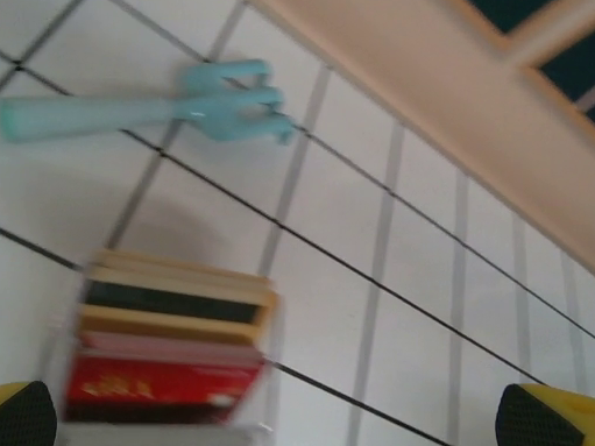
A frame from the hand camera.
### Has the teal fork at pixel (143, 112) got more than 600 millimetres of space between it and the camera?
No.

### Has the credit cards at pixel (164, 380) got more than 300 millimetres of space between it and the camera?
No.

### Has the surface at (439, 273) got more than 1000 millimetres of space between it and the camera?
No.

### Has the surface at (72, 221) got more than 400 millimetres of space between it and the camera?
No.

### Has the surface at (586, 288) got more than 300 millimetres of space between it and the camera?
Yes.

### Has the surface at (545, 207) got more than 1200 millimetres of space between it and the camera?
No.

